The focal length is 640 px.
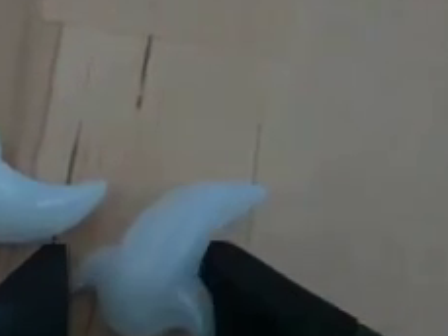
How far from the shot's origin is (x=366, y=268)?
0.398ft

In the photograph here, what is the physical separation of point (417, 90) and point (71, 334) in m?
0.077

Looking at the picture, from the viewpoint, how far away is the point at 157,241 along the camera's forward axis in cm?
10.4

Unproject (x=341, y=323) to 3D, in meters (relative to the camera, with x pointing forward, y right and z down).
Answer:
(0.081, 0.013, 0.019)

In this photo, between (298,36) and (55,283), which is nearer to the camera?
(55,283)

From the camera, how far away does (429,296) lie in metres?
0.123

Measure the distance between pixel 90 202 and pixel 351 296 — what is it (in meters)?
0.049

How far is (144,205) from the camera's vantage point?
113 millimetres

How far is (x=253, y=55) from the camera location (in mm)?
121

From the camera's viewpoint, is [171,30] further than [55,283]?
Yes

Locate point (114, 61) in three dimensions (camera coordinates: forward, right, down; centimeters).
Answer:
(11.5, -2.0, -1.9)

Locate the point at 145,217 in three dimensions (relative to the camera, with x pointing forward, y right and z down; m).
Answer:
(0.107, -0.013, 0.008)

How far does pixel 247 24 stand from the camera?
0.400 ft

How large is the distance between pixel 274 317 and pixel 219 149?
1.69 inches

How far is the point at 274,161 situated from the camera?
120mm

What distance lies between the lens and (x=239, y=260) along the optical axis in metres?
0.102

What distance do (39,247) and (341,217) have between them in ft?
0.176

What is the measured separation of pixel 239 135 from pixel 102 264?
1.34 inches

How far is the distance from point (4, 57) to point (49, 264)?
0.041 metres

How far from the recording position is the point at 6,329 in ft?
0.231
